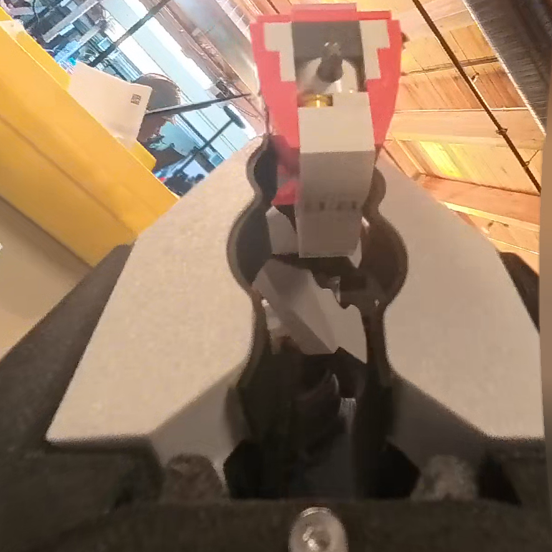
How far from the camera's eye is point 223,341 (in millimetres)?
79

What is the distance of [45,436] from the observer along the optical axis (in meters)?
0.070

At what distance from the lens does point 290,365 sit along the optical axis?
9.34 inches

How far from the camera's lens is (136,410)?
72 mm

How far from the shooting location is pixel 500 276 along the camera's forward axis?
0.283 ft

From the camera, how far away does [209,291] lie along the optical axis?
0.288 ft

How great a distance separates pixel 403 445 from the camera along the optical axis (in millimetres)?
78

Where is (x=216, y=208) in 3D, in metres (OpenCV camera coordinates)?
(-0.012, -0.015, 0.106)

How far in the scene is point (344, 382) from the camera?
0.234 m

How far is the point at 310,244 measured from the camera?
0.440ft
